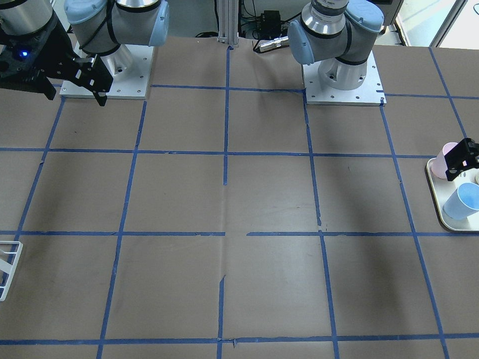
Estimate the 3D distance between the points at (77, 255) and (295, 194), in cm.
54.8
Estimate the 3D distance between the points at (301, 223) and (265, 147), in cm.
24.8
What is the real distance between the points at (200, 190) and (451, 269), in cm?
64.7
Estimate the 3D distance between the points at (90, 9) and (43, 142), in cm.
37.6
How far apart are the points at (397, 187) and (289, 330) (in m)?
0.48
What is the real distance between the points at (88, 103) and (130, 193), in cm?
34.6
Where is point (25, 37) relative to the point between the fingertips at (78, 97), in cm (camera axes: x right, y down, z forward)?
1.7, -3.6, -16.8
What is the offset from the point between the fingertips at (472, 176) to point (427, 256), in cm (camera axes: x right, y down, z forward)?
2.2, 19.0, 20.8
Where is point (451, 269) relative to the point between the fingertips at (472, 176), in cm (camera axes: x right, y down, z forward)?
7.7, 22.0, 20.1
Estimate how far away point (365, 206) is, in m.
0.91
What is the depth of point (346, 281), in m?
0.81
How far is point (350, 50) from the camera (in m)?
0.96
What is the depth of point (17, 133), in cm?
97.2
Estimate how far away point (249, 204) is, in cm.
89.8
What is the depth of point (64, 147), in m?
0.95
